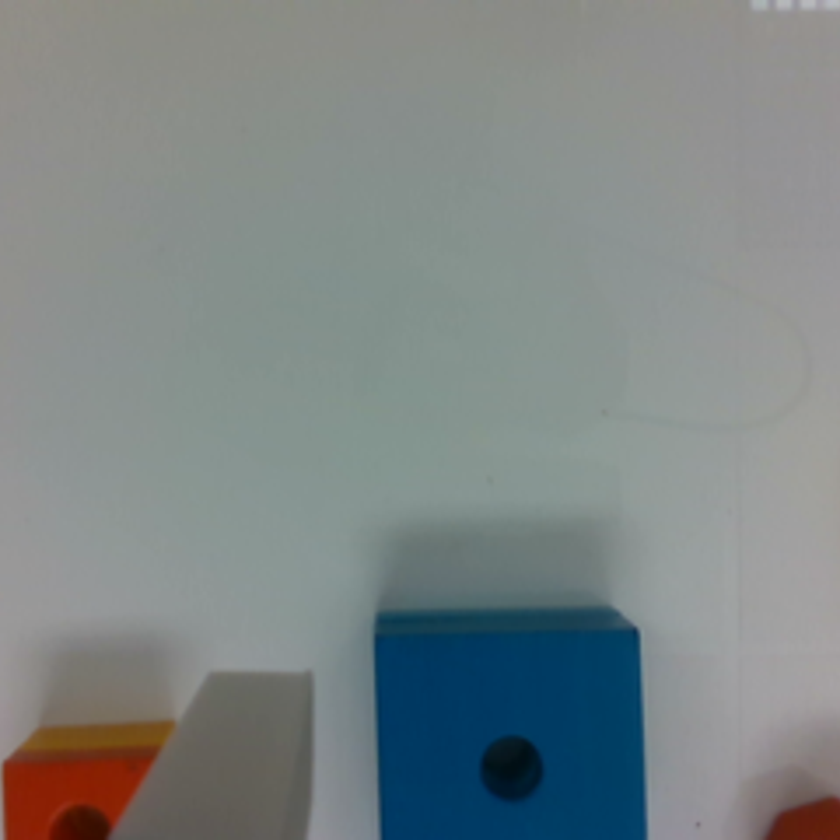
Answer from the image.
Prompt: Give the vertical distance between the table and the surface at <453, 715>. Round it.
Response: 1 in.

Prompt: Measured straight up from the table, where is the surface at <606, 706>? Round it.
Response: 1 in.

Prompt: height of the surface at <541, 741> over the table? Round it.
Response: 1 in.

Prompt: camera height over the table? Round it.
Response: 12 in.

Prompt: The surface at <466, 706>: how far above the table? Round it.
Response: 1 in.

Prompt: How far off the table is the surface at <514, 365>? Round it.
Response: 0 in.

